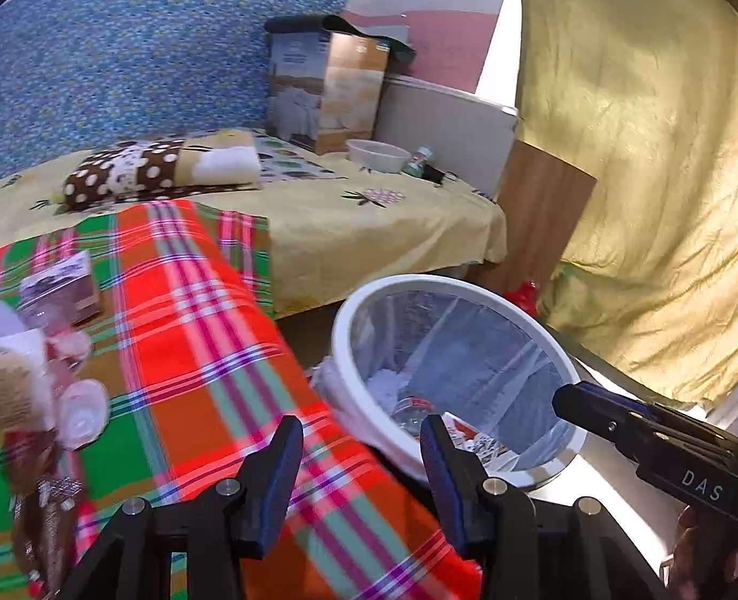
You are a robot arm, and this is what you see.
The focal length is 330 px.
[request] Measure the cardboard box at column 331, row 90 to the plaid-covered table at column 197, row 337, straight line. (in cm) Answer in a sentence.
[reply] The distance from the cardboard box at column 331, row 90 to the plaid-covered table at column 197, row 337 is 111.6 cm.
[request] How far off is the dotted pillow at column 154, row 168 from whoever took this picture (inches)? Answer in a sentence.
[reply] The camera sees the dotted pillow at column 154, row 168 at a depth of 21.8 in.
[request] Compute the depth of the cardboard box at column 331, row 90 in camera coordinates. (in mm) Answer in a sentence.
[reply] In camera coordinates, the cardboard box at column 331, row 90 has a depth of 1008 mm.
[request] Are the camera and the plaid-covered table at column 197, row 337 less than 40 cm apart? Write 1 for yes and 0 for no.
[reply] 1
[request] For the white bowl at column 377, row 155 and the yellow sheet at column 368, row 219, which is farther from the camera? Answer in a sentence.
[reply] Between the white bowl at column 377, row 155 and the yellow sheet at column 368, row 219, the object deeper in the scene is the white bowl.
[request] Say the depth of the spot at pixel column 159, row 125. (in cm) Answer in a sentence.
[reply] The z-distance from the camera to the spot at pixel column 159, row 125 is 99.8 cm.
